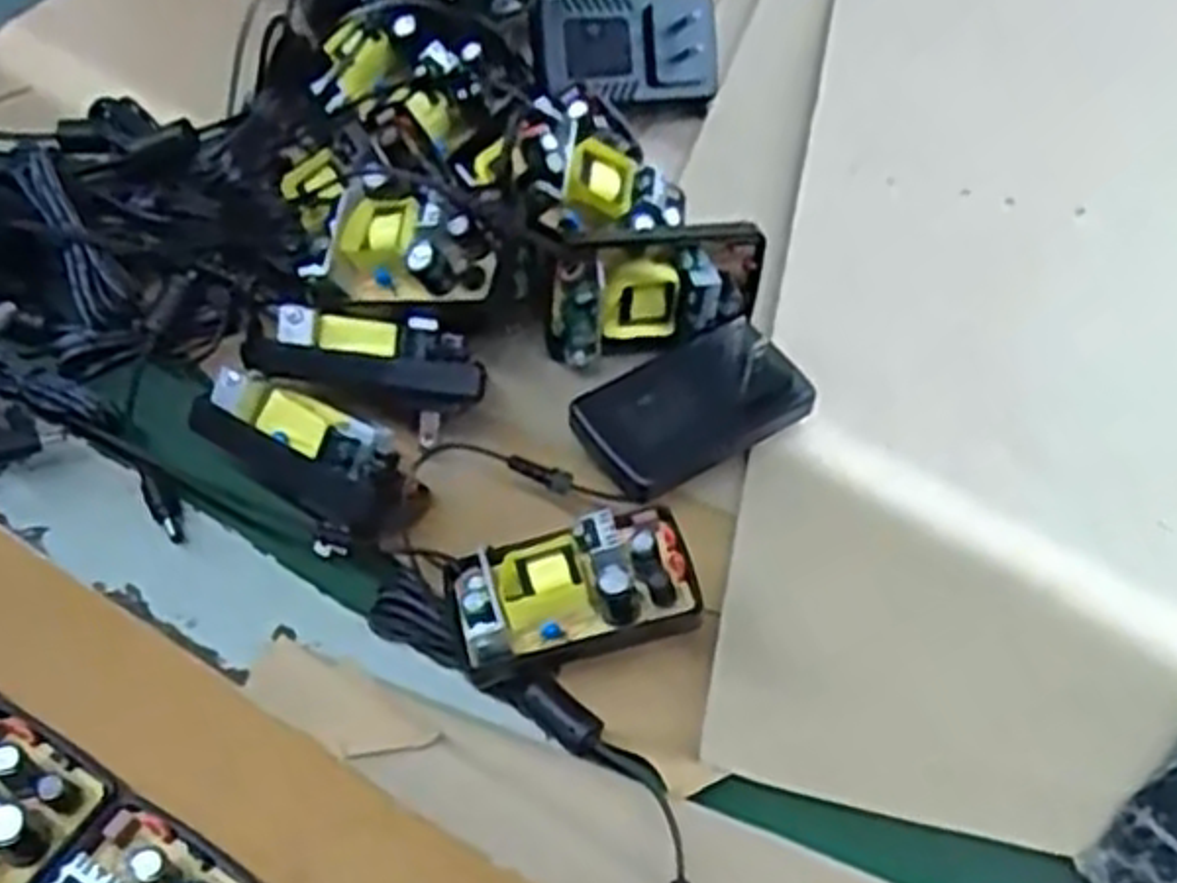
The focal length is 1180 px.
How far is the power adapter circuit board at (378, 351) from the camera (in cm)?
42.2
